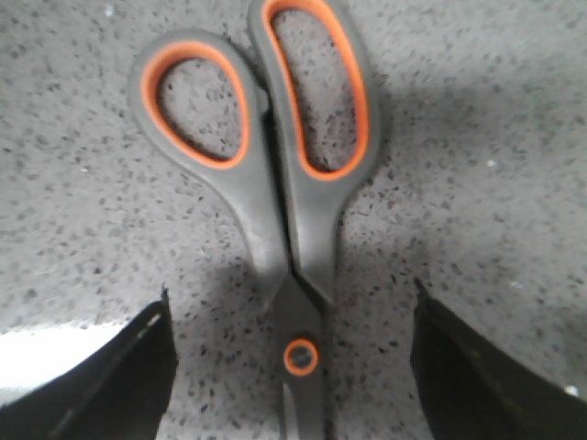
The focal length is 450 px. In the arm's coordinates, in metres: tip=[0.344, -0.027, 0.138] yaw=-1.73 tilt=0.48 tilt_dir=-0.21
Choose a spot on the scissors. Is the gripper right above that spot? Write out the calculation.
Scissors: pixel (292, 251)
Spot straight below the gripper: (296, 319)
Offset right in the image ≈ -0.001 m
Offset up in the image ≈ 0.021 m
Image right, in the arm's axes = (cos(yaw), sin(yaw)) = (cos(-1.73), sin(-1.73)) = (-0.159, -0.987)
Image up, in the arm's axes = (-sin(yaw), cos(yaw)) = (0.987, -0.159)
Move = offset right · image right + offset up · image up = -0.001 · (-0.159, -0.987) + 0.021 · (0.987, -0.159) = (0.021, -0.002) m
Goal = tip + move = (0.344, -0.027) + (0.021, -0.002) = (0.365, -0.029) m
Length of the move = √(0.021² + (-0.002)²) = 0.021 m
Lined up (within 0.02 m)? 0.021 ≥ 0.02, so no
